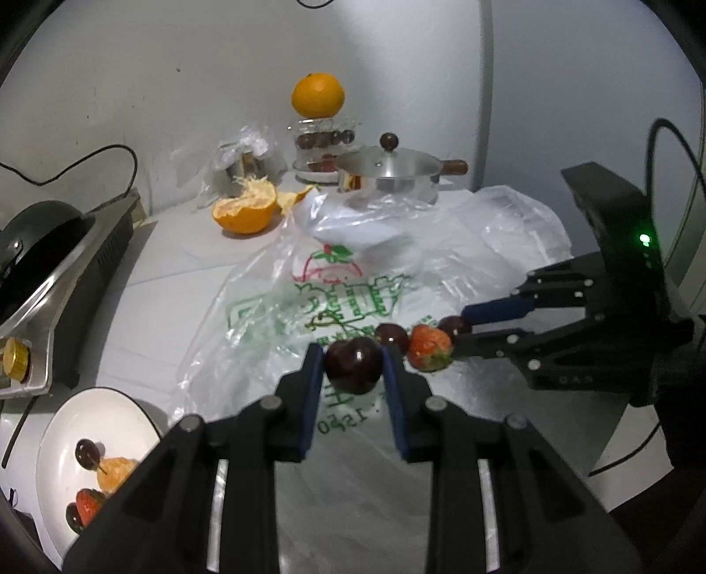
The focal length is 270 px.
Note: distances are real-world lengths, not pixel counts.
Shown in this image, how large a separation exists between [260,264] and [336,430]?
12.6 cm

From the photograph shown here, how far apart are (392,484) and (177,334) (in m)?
0.229

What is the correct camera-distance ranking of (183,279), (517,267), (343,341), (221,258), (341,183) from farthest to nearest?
(341,183)
(221,258)
(183,279)
(517,267)
(343,341)

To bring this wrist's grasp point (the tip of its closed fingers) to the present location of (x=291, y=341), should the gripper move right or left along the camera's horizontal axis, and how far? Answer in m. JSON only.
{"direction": "left", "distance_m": 0.049}

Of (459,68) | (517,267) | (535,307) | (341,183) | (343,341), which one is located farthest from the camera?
(459,68)

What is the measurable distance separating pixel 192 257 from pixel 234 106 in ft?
1.156

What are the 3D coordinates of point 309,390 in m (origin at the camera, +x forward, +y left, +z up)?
(0.086, 0.014, -0.036)

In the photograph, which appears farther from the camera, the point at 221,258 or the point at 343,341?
the point at 221,258

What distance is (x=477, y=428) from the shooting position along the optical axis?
6.8cm

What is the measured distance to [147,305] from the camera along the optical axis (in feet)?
0.837

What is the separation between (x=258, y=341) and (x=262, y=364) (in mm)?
18

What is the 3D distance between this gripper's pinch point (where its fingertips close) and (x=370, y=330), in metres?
0.098

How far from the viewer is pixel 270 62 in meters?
0.404

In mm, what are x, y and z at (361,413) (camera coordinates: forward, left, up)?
(170, -7, -87)

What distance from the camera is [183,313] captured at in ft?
0.807

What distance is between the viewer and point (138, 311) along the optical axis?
247mm

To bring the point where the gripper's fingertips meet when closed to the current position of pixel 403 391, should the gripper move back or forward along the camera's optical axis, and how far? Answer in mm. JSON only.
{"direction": "back", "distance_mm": 44}

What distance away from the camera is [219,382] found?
16.4cm

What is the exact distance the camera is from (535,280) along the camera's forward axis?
0.184 metres

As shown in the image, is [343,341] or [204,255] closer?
[343,341]

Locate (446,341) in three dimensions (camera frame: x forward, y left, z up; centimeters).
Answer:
(17.8, -6.6, -3.9)

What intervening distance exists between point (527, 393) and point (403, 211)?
174 mm

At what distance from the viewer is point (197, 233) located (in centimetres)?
37.5

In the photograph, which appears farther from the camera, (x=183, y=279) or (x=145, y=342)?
(x=183, y=279)

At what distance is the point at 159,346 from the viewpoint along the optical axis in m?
0.211

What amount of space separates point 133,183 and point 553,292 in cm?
71.2

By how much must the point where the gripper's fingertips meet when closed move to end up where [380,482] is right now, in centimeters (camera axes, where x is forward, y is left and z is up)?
(0.1, -1.8, -8.5)
